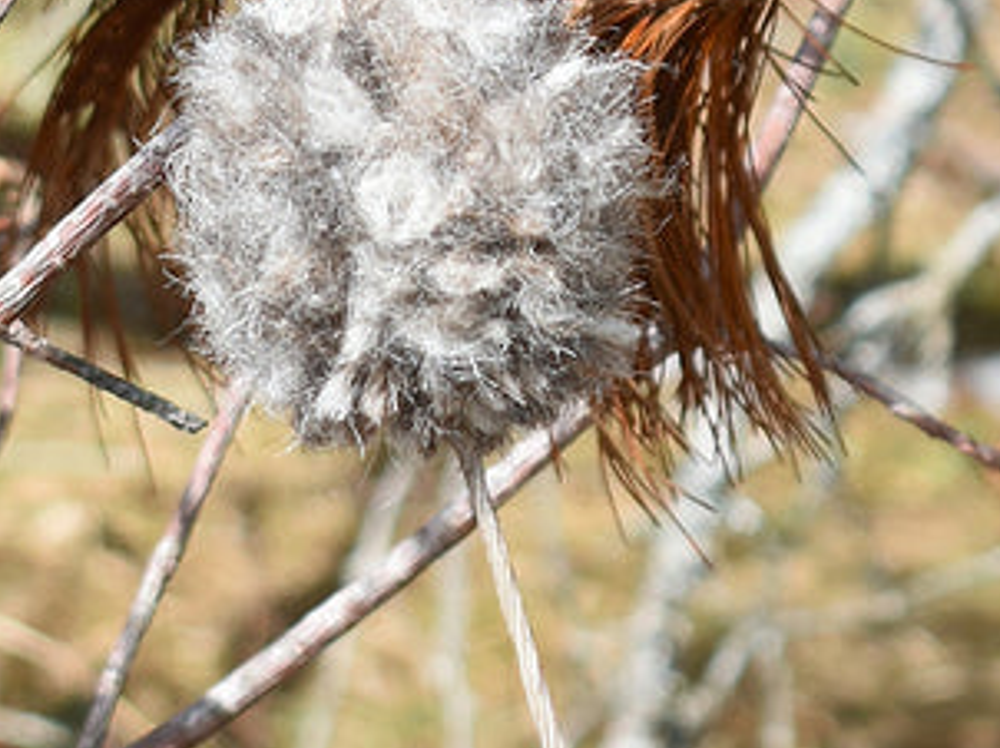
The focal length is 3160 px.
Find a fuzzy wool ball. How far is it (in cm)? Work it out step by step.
Position in the image: (408, 210)
Opposite edges: (236, 11), (574, 402)
Apparent size = sqrt((574 - 236)**2 + (402 - 11)**2) = 517 px
True size ~ 5.5 cm
Depth = focal length * true size / apparent size = 3160 * 5.5 / 517 = 33.6 cm
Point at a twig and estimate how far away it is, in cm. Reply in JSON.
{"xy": [190, 719], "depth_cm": 42.7}
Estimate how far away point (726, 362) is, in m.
0.402
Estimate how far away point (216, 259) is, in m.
0.340
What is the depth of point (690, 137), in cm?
39.3
